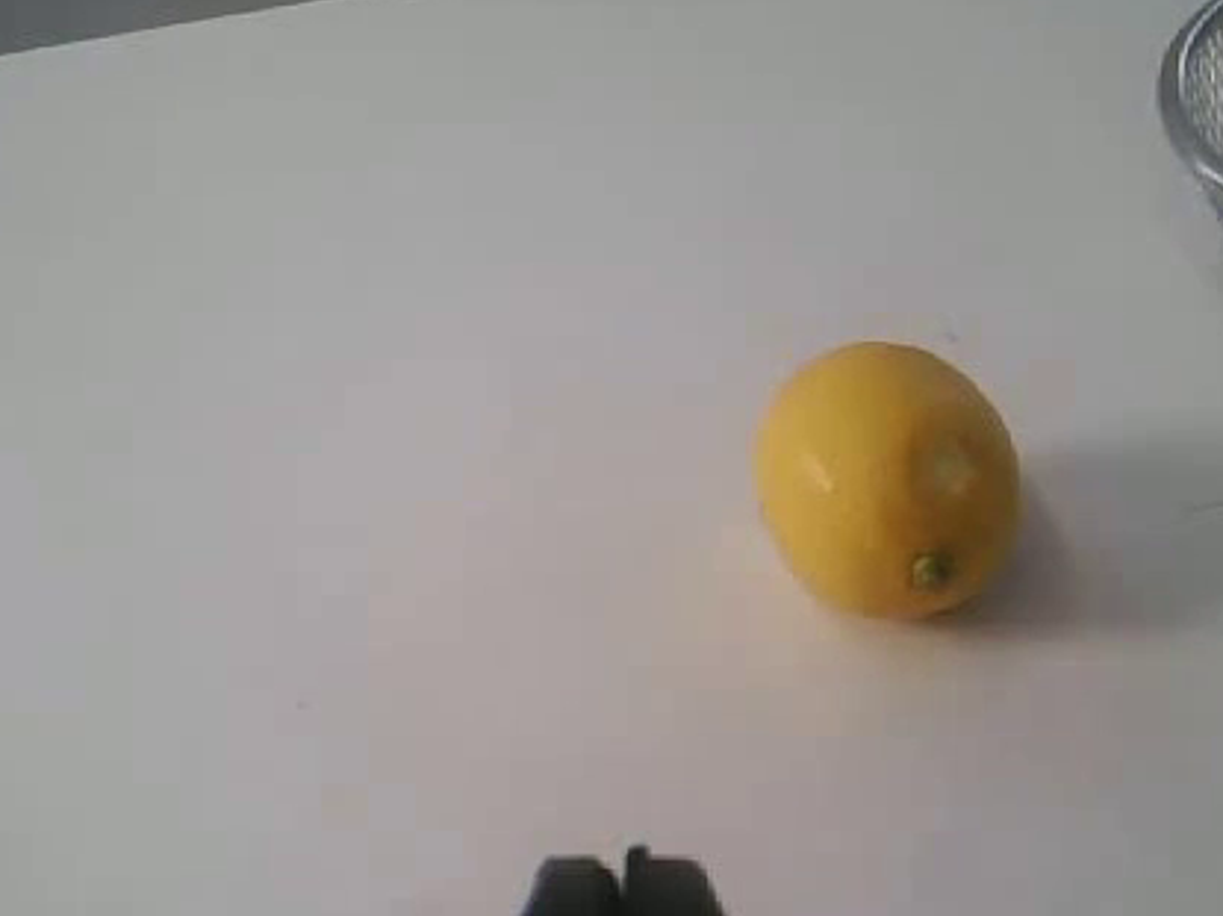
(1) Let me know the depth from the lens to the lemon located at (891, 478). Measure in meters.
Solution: 0.282 meters
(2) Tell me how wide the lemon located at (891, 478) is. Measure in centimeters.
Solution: 5.2 centimeters
